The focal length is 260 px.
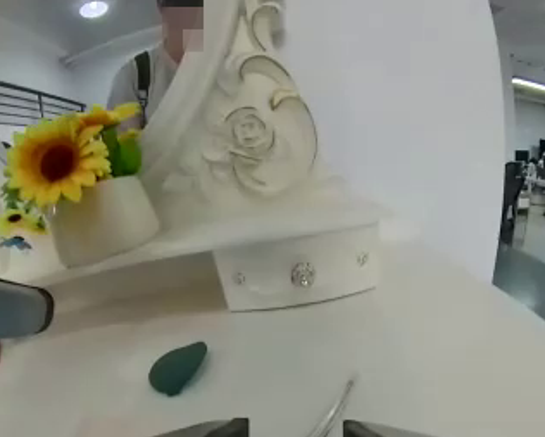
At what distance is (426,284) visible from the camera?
0.830 feet

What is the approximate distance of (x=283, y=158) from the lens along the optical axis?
344 mm

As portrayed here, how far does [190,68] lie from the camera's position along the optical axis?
0.324 m

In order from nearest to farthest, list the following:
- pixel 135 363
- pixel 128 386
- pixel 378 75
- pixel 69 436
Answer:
pixel 69 436 → pixel 128 386 → pixel 135 363 → pixel 378 75

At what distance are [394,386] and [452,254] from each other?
35.0 centimetres

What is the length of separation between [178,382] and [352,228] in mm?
196

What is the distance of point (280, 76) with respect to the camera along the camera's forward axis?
0.335m

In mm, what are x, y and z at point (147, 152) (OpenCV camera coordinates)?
(-158, -89, 332)

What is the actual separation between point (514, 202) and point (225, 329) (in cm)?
315.5

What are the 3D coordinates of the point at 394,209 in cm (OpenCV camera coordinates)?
(17.8, -1.9, 36.9)

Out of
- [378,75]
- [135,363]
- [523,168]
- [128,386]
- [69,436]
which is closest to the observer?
[69,436]

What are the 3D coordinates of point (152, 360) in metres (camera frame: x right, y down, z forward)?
(-0.107, 0.116, 0.194)

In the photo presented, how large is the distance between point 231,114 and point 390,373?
33.1 cm

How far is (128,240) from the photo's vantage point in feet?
0.844

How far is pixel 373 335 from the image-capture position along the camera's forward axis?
0.182m

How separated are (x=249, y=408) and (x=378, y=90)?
1.307 ft

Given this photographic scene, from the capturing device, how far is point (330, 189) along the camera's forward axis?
1.166 feet

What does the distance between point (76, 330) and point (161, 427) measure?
25.3 cm

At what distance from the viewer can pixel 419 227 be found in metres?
0.376

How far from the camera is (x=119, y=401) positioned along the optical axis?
146mm

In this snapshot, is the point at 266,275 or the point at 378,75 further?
the point at 378,75

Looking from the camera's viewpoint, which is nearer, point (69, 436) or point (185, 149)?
point (69, 436)

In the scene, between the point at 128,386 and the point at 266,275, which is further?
the point at 266,275
